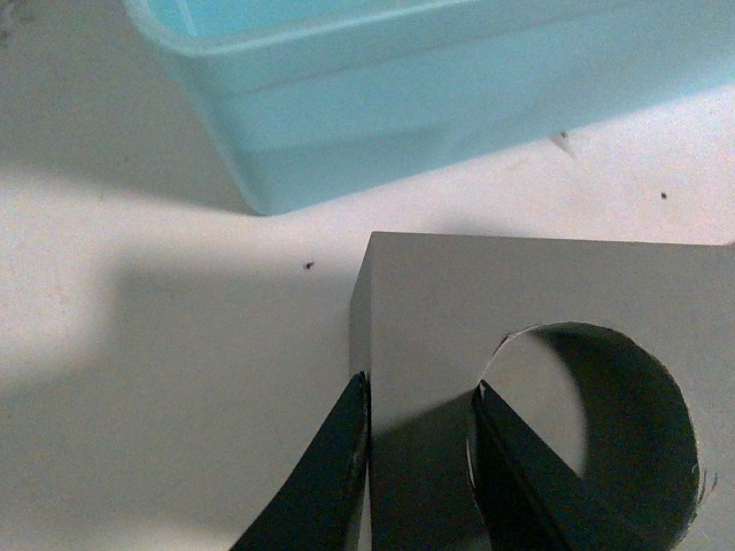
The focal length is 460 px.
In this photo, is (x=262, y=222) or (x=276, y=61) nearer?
(x=276, y=61)

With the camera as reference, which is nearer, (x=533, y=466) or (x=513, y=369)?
(x=533, y=466)

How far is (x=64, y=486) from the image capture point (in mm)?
154

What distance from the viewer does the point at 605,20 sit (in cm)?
12.2

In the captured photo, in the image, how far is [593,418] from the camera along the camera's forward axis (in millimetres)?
110

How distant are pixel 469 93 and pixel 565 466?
0.107m

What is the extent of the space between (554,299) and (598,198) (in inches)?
5.19

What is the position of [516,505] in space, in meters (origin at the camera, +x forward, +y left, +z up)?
(0.073, -0.024, -0.036)

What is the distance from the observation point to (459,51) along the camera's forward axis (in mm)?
112

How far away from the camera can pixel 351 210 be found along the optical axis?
7.52 inches

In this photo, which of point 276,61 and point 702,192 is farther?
point 702,192

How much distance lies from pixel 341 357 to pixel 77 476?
9.9 cm

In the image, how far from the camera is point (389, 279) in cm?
9.7

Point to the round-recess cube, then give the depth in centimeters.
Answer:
[517,288], 9.9 centimeters

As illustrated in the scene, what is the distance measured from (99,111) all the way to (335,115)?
0.128 meters

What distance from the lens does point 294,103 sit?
11.0 cm

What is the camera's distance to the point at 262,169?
0.141 m

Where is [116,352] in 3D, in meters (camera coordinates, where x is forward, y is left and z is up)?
(0.167, 0.092, -0.026)
